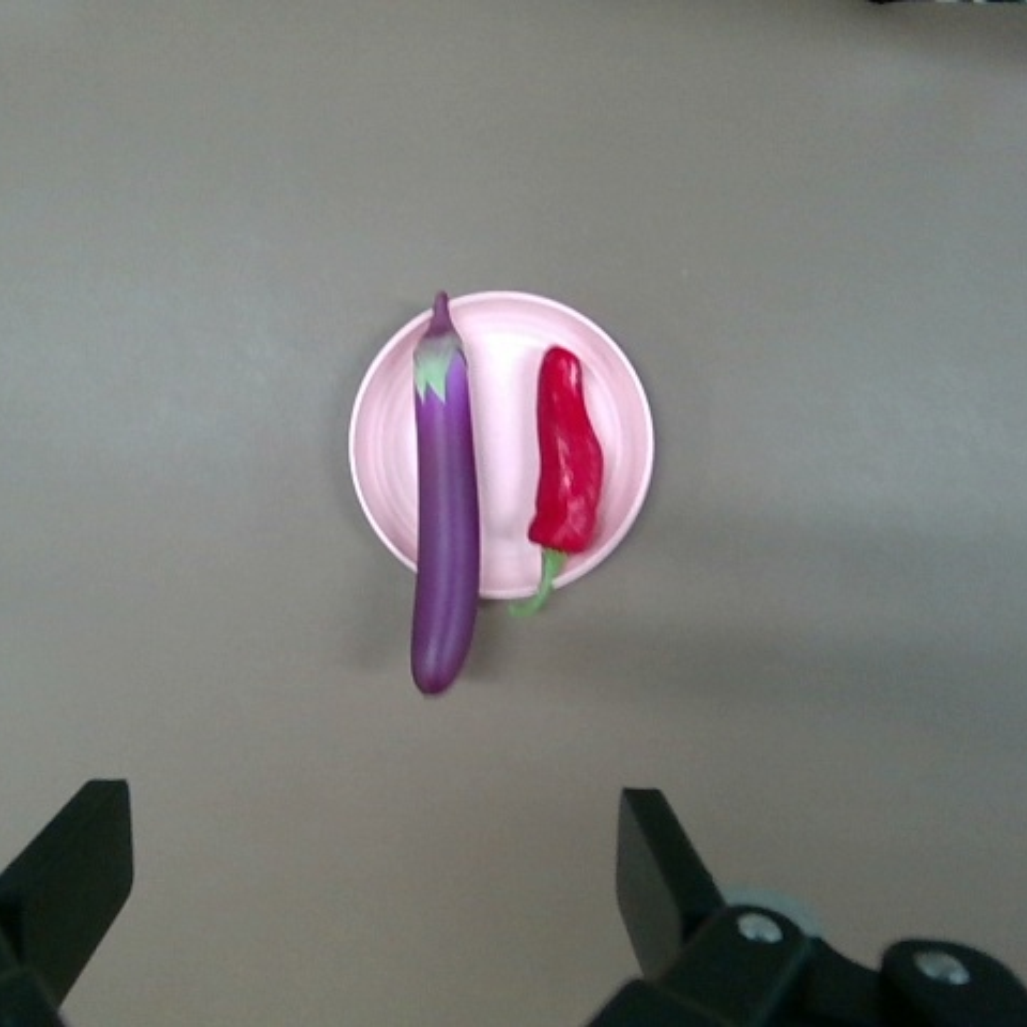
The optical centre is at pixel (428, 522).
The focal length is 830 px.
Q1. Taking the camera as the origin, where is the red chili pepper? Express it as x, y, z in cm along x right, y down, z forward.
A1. (8.4, 0.4, 52.6)

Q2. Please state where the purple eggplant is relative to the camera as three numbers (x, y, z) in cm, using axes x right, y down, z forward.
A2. (1.2, -2.6, 51.2)

